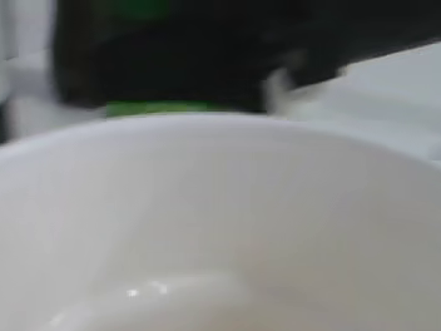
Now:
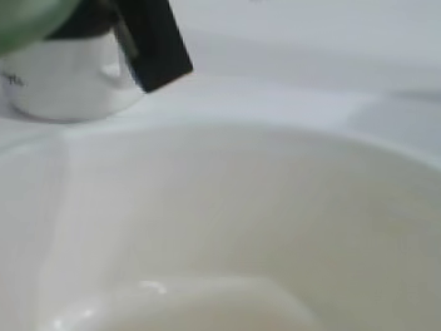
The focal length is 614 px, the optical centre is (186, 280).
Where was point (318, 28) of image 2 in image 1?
out of view
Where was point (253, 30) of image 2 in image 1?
[417, 82]
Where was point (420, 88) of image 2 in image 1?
out of view
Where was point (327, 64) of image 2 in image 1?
out of view
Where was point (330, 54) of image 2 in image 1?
out of view
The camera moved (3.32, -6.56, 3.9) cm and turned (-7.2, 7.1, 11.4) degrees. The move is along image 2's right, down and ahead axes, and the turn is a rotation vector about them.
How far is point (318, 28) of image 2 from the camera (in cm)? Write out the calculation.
Same point in image 1: out of view, so can't triangulate
Depth by eye: about 43.1 cm
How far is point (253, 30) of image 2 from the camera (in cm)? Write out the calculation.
Same point in image 1: (417, 82)
Lens distortion: small
With the camera's turn undone = (417, 82) rotated by (7.2, -7.1, -11.4) degrees = (292, -34)
Parallax in y = -34 - 30 = -64 px
Pixels from centre = -34 - 280 = -314 px
Depth = (focal length * move down - pixels from centre * move ahead) / parallax = (614 * (-6.56) - (-314) * 3.9) / (-64) = (-4027.84 - (-1224.6)) / (-64) = -2803.24 / (-64) = 43.8 cm
